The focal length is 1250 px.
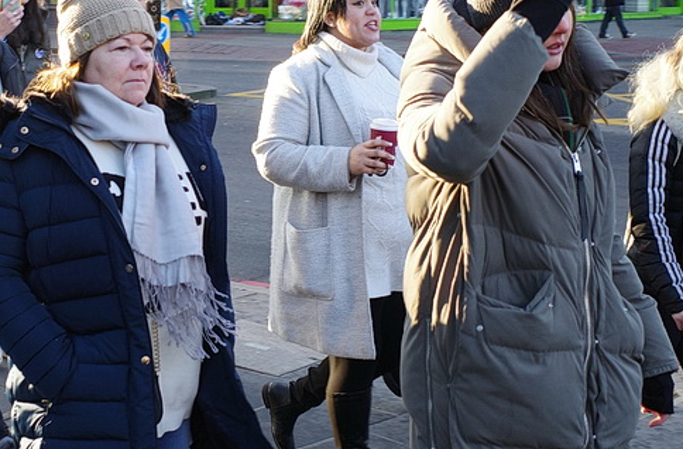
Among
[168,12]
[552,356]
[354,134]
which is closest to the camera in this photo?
[552,356]

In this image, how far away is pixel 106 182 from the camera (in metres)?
2.95

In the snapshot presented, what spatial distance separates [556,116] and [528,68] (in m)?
0.34

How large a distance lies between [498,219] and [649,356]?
74cm

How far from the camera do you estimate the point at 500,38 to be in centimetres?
262

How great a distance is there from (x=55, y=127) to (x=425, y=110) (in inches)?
34.2

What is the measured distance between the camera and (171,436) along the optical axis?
315 centimetres

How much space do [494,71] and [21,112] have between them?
117 cm

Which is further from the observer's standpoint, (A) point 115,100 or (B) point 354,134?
(B) point 354,134

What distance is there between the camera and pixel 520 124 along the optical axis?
2.89m

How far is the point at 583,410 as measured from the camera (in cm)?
286

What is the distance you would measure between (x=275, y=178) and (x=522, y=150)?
1552 millimetres

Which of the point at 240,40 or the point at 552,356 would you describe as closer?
the point at 552,356

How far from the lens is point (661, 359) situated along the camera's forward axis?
10.8ft

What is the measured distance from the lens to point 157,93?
10.6 feet

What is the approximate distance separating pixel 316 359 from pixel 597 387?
3199mm

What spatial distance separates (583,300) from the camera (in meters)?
2.88

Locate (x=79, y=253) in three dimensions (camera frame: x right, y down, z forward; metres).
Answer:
(-0.60, 0.07, 2.89)

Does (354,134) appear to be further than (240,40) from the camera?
No

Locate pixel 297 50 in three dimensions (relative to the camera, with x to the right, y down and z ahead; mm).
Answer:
(-163, -639, 4592)

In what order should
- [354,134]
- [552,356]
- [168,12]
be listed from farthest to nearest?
[168,12], [354,134], [552,356]

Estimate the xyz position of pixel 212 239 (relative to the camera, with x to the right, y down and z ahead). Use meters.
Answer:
(-0.33, 0.04, 3.24)

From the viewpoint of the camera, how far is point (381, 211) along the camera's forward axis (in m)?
4.26
